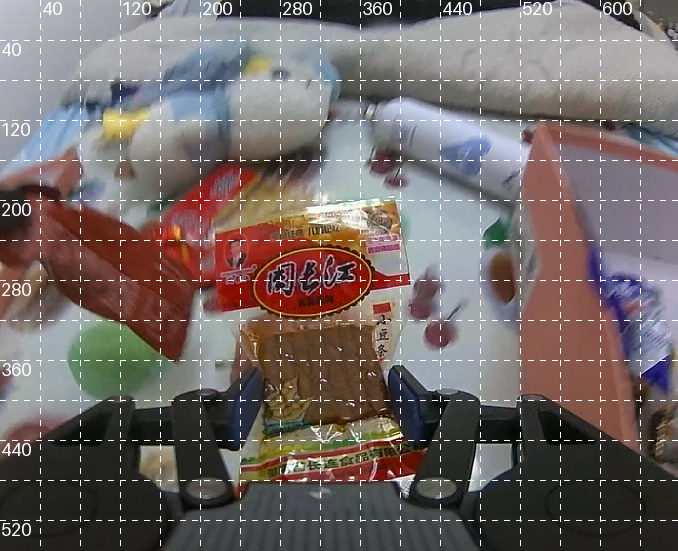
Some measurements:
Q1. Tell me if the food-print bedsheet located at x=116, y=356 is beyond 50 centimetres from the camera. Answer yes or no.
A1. no

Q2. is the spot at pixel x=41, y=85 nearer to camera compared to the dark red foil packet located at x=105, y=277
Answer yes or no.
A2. no

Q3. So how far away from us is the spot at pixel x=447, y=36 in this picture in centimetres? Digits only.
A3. 47.3

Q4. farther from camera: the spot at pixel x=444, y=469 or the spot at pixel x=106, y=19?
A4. spot at pixel x=106, y=19

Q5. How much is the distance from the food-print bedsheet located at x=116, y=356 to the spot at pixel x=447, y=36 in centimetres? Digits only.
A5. 56.8

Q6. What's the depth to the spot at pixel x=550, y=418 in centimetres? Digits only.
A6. 7.6

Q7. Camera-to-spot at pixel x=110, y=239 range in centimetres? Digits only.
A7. 16.6

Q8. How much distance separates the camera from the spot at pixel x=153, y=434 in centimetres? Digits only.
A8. 8.1

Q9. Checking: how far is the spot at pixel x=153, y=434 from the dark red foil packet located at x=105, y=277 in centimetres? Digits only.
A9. 11.5

